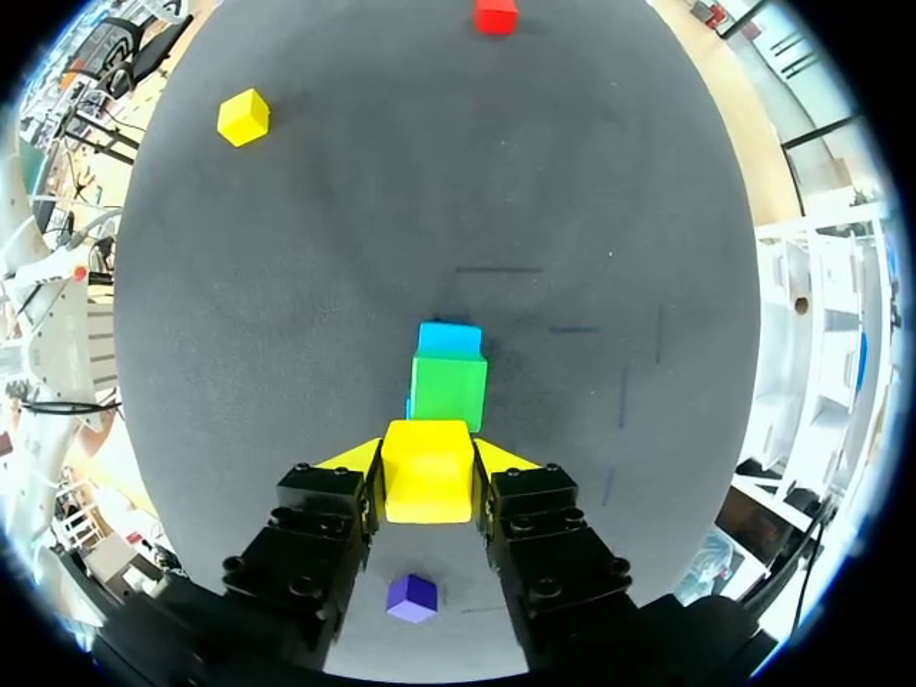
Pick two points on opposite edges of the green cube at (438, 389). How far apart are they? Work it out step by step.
Real size ≈ 3.0 cm
Edges: (410, 387), (484, 394)
Size in the image = √((484 - 410)² + (394 - 387)²) = 74 px
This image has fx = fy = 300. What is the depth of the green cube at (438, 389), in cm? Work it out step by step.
Depth = focal length × real size / size in the image = 300 × 3.0 / 74 = 12.2 cm
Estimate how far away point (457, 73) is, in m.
0.160
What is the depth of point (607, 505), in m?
0.185
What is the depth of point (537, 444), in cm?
18.0
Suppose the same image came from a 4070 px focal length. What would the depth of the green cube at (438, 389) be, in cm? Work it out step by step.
Depth = focal length × real size / size in the image = 4070 × 3.0 / 74 = 165.0 cm
